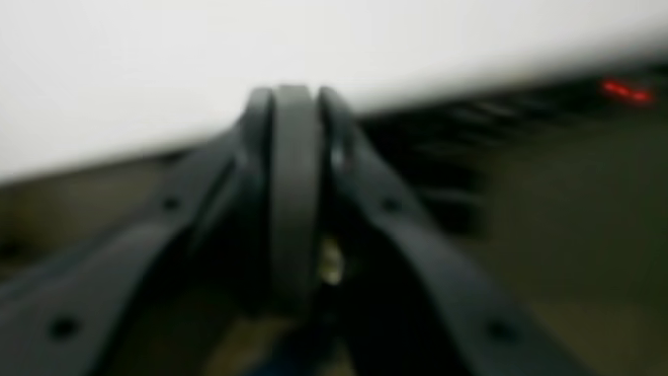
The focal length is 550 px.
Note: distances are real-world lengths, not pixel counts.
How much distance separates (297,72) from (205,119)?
0.038 metres

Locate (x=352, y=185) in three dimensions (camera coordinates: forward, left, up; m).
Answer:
(0.092, -0.003, 0.000)

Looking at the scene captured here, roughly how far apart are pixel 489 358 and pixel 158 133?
0.150 metres

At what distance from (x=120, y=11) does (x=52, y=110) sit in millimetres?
57

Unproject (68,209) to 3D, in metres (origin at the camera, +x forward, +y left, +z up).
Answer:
(1.416, 0.711, -0.057)

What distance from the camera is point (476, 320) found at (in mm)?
68

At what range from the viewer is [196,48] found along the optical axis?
0.550ft

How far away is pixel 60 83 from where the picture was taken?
19.9 centimetres

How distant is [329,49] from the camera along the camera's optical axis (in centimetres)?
14.9

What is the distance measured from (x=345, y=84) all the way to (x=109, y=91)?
0.093m

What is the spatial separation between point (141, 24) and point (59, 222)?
145.8 centimetres

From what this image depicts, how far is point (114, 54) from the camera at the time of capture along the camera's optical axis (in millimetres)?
183

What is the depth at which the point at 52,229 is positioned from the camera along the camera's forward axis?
1.473 meters

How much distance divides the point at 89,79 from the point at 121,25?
27mm

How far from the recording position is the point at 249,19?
0.156m

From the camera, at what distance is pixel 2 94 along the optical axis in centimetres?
21.7

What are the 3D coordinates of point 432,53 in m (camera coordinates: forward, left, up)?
(0.138, -0.024, 0.034)

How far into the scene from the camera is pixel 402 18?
5.45 inches
